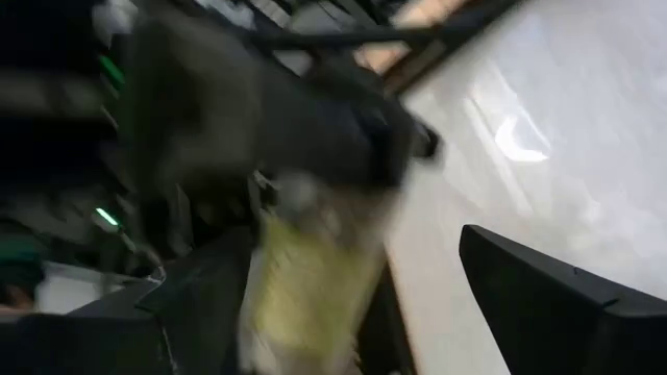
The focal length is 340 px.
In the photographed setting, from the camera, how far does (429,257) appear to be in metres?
0.398

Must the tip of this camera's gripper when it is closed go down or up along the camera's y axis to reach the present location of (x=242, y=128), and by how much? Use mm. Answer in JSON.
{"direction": "up", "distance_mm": 36}

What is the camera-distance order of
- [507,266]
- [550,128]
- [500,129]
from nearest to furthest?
[507,266]
[550,128]
[500,129]

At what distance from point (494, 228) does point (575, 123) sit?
13.1 centimetres

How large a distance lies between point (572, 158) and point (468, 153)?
10.9 centimetres

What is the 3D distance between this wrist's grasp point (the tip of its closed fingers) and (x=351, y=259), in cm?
1.1

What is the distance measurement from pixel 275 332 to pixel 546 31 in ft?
1.473

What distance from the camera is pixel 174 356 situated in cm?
6.1

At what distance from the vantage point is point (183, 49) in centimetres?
9.8

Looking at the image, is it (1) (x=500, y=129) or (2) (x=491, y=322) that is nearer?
(2) (x=491, y=322)

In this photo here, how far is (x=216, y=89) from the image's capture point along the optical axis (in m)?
0.099

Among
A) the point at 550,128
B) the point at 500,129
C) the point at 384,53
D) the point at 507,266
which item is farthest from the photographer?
the point at 384,53

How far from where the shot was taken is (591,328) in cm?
6.3

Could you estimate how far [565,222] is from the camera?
1.027 feet

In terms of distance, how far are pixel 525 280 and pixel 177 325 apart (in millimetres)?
76

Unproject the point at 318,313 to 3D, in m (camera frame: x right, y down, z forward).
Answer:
(-0.005, 0.045, 0.122)

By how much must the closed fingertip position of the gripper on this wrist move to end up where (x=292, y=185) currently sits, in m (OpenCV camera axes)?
(-0.023, -0.019, 0.002)

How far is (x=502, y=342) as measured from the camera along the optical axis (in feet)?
0.293

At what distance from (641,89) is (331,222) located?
35.8 cm

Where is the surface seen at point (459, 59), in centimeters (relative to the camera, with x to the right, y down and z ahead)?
(17.9, -17.9, 47.5)

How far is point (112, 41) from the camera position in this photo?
0.346 ft

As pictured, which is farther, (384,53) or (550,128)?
(384,53)

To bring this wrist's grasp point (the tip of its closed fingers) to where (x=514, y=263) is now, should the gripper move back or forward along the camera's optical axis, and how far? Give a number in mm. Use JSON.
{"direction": "back", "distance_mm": 26}

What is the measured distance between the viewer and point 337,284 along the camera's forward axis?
120mm

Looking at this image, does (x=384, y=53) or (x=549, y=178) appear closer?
(x=549, y=178)

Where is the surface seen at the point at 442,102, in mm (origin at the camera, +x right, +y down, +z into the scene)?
(153, -117, 469)

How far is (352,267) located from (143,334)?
76 millimetres
